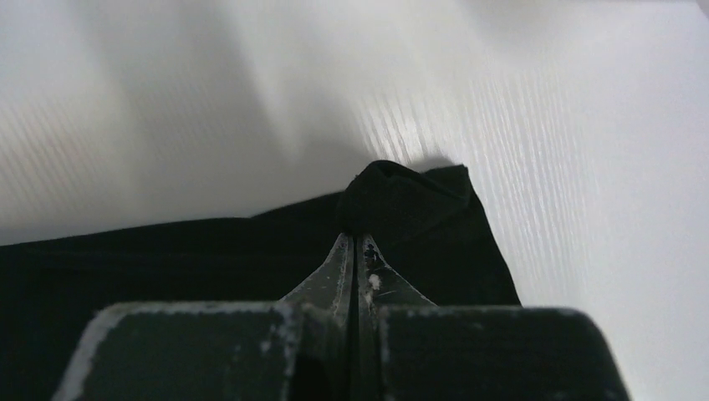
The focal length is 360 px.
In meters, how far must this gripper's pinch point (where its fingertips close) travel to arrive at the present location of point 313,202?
0.067

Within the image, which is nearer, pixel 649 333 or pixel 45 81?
pixel 45 81

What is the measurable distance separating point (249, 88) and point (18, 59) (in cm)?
11.2

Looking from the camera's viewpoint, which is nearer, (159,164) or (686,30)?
(159,164)

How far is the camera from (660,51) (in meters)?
0.220

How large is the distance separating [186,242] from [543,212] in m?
0.220

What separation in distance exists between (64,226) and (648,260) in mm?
371

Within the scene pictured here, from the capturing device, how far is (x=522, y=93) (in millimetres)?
214

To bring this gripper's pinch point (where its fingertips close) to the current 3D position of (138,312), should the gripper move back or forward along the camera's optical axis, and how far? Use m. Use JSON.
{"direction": "back", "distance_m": 0.115}

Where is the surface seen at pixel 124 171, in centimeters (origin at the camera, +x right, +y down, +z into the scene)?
(-12.7, -1.7, 19.4)

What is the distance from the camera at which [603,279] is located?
0.816 feet

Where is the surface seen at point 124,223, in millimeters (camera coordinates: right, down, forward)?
(-130, 12, 199)

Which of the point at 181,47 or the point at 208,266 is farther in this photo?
the point at 208,266

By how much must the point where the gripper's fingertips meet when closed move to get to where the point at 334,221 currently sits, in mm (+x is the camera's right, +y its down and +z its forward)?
(-13, -6, 62)

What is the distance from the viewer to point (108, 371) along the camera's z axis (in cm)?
3.1

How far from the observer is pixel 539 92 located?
215 millimetres

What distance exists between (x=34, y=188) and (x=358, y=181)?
0.569 ft

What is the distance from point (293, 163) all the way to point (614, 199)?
211 mm

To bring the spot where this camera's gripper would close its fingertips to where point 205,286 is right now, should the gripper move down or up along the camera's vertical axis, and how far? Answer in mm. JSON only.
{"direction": "down", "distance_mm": 32}

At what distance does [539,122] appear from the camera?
219mm

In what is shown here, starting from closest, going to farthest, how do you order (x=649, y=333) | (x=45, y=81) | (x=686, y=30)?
(x=45, y=81) < (x=686, y=30) < (x=649, y=333)

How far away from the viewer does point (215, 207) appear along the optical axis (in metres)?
0.204

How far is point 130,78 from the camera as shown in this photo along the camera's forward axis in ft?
0.610

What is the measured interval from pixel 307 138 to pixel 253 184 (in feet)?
0.132

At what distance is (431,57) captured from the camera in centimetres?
20.3

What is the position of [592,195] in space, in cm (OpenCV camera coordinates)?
(15.4, -0.5, 23.4)

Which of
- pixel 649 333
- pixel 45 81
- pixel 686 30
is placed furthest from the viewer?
pixel 649 333
